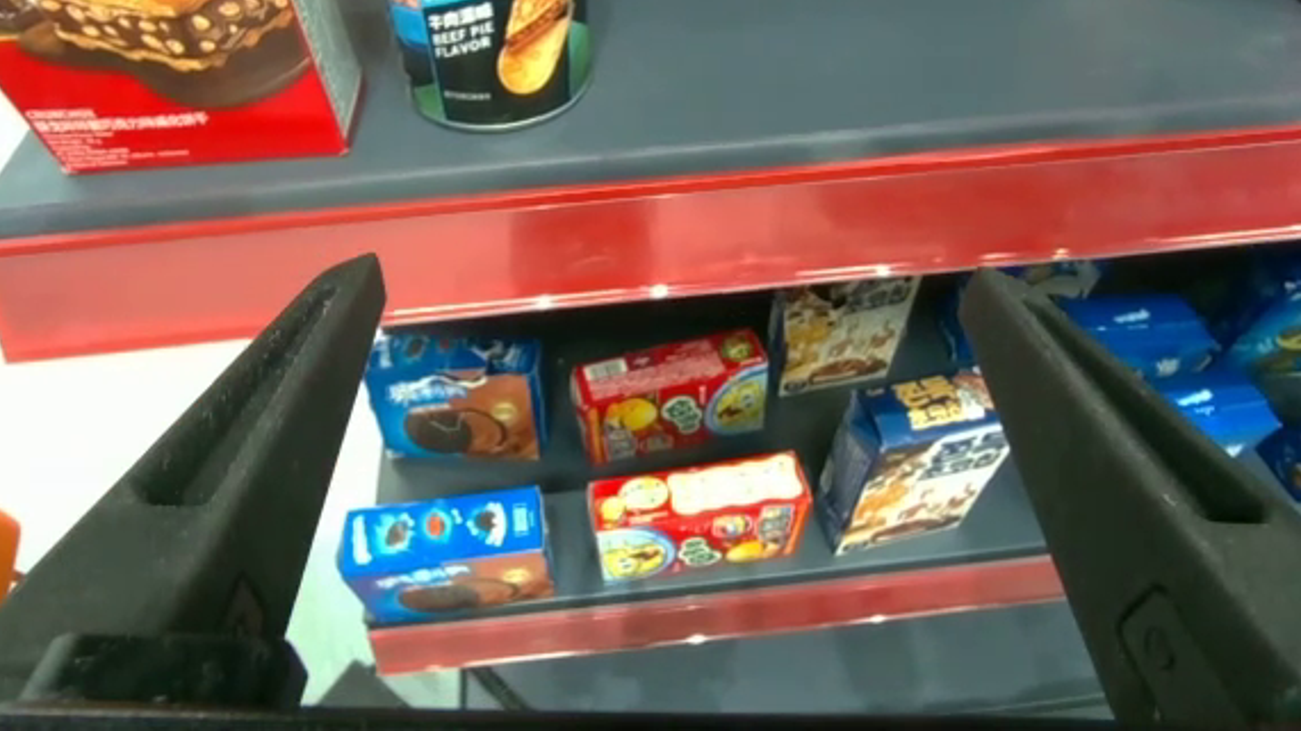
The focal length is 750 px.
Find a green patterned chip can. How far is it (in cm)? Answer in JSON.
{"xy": [481, 14], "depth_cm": 22.4}
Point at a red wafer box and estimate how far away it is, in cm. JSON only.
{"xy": [158, 26], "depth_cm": 21.0}
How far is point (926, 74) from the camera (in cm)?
26.4
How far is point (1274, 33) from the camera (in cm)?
27.7
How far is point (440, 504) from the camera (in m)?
0.513
